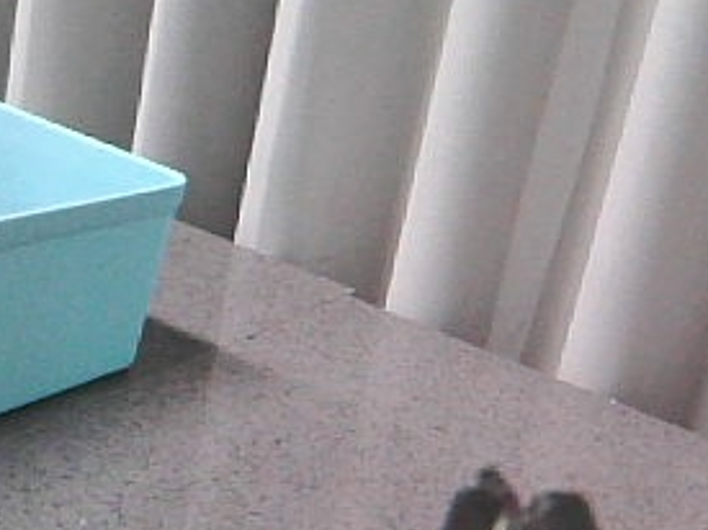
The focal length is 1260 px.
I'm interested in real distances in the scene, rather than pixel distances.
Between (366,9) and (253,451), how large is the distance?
0.958 feet

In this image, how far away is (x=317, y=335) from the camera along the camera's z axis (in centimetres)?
74.3

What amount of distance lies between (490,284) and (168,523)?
0.972 ft

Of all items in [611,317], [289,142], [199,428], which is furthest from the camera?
[289,142]

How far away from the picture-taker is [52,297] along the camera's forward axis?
582 millimetres

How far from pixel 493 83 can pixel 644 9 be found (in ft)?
0.320

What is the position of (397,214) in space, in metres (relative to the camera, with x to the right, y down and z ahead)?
(0.028, -0.032, 0.809)

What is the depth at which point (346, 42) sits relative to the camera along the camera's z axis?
0.767m

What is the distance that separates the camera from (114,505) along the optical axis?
1.779 ft

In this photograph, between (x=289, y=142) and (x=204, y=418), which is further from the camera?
(x=289, y=142)

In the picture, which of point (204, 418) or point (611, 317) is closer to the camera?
point (204, 418)

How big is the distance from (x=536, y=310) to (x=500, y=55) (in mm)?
158

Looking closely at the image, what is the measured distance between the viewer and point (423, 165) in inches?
30.06

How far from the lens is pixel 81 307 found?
0.602 metres

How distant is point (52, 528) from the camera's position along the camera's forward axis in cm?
52.2

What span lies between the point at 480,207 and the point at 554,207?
1.77 inches

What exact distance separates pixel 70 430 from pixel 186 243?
26.8cm

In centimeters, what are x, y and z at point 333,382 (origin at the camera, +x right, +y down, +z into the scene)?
(-1.1, 6.3, 68.8)

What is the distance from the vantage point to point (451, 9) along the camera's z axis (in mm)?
759

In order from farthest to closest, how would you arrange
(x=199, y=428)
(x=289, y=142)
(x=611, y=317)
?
(x=289, y=142), (x=611, y=317), (x=199, y=428)

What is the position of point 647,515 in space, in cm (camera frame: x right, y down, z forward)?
(14.4, 12.4, 61.0)

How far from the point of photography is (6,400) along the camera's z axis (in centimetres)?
58.9
